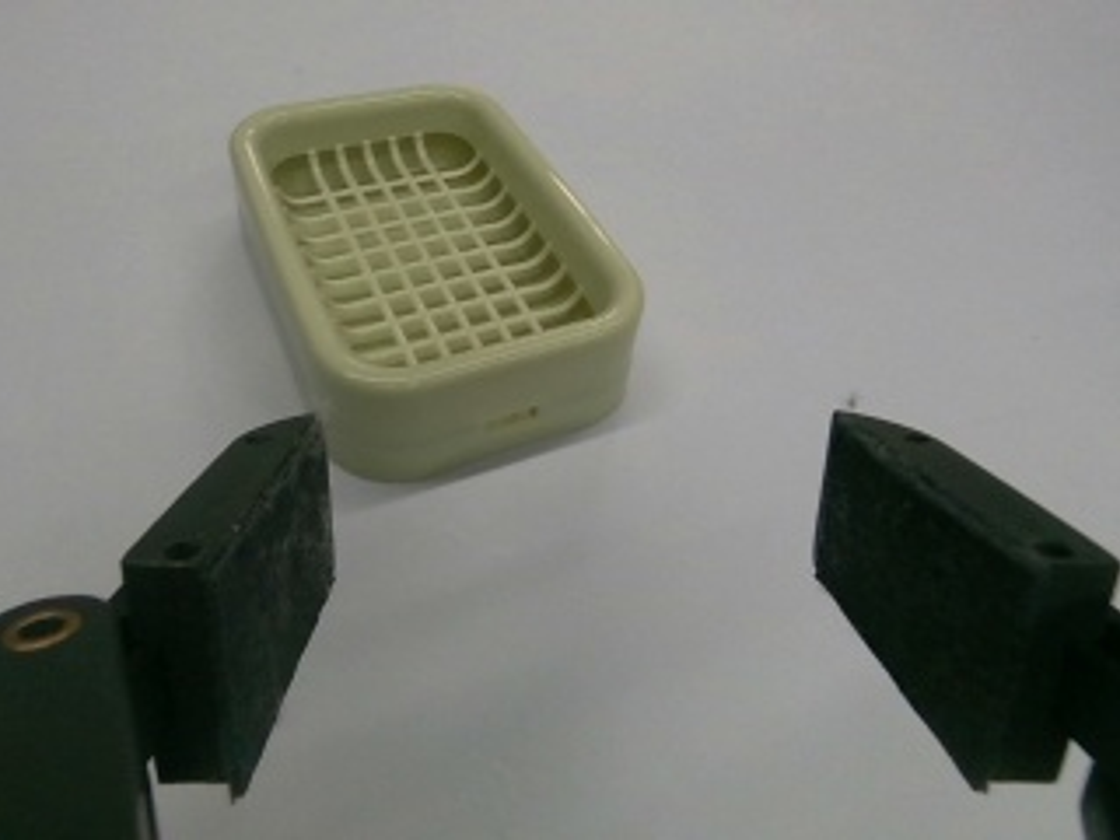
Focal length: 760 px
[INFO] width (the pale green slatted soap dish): 0.085 m.
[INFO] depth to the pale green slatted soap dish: 0.208 m.
